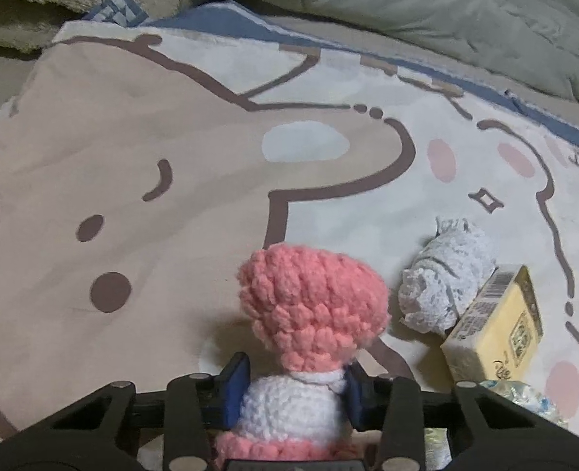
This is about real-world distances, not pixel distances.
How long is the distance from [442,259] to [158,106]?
23.7 centimetres

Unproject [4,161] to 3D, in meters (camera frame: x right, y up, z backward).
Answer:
(-0.208, 0.062, -0.199)

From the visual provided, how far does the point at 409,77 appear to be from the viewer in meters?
0.33

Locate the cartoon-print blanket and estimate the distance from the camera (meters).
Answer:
(112, 195), 0.219 meters

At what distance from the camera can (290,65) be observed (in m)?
0.32

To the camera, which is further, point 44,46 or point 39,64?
point 44,46

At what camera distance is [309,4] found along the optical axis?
43.2 centimetres

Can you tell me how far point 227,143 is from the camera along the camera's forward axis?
0.847 ft

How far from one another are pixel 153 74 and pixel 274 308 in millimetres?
251

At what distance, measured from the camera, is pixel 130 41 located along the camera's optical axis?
277 mm

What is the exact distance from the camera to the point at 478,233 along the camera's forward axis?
0.661 feet

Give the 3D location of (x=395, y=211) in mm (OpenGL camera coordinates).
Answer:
(74, 18, -245)

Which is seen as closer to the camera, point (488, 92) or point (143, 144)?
point (143, 144)

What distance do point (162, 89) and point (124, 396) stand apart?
26.2 centimetres

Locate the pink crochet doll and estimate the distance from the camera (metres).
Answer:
[310, 311], 0.125 metres

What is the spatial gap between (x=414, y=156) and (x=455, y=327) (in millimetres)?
150

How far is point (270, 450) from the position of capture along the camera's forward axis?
3.97 inches

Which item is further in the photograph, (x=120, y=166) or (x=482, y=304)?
(x=120, y=166)

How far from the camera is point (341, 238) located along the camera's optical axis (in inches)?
8.89
